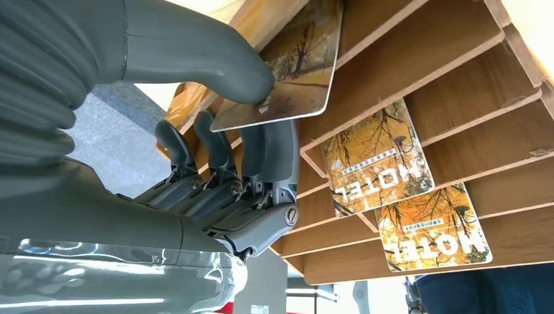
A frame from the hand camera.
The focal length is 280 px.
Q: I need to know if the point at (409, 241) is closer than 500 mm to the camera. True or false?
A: true
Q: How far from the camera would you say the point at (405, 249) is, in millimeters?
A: 195 mm
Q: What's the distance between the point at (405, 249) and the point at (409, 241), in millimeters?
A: 6 mm
